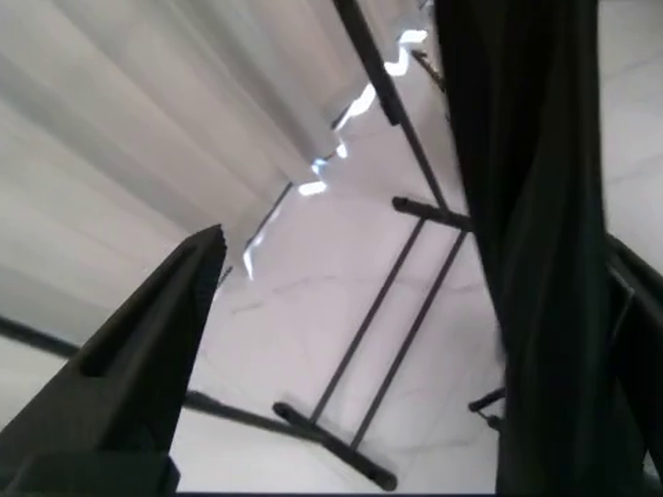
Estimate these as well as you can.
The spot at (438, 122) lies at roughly 154.6 centimetres from the camera.
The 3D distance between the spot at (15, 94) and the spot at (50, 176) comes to 20.0 centimetres.
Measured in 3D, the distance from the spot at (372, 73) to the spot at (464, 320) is 67.0 centimetres.
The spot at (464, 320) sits 117.0 centimetres from the camera.
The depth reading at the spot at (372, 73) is 86.7 centimetres.
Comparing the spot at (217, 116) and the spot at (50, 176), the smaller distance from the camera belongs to the spot at (50, 176).
